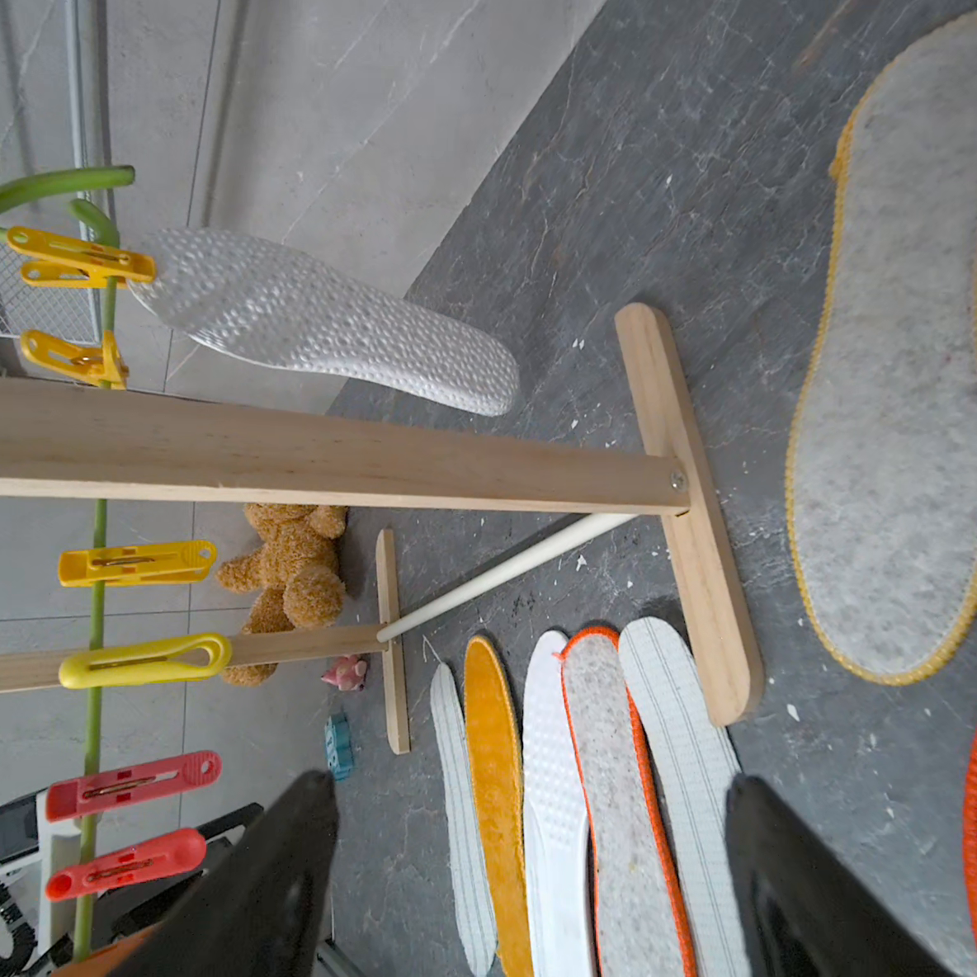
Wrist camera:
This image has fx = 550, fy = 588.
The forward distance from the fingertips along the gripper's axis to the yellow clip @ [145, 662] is 112 millimetres.
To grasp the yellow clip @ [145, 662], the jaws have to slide left.
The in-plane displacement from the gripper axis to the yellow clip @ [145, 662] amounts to 164 millimetres to the left and 78 millimetres down.
